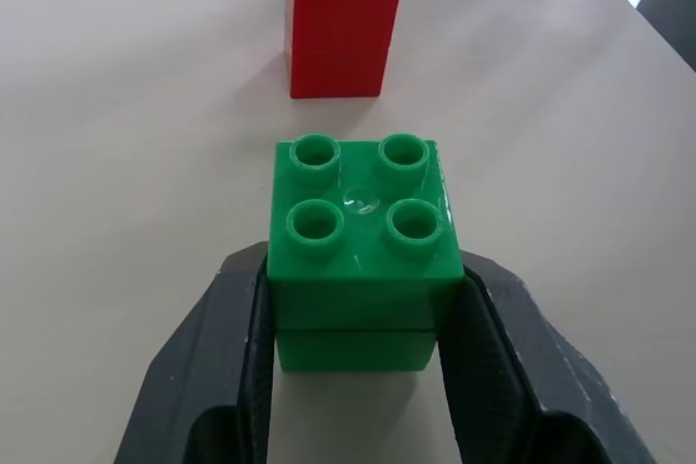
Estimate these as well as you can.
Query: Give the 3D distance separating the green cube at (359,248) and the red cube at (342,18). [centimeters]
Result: Around 9.2 centimeters
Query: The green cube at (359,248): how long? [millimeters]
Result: Around 44 millimeters
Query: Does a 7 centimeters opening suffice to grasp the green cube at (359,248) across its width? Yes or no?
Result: Yes
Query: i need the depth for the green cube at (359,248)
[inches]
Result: Around 3.0 inches
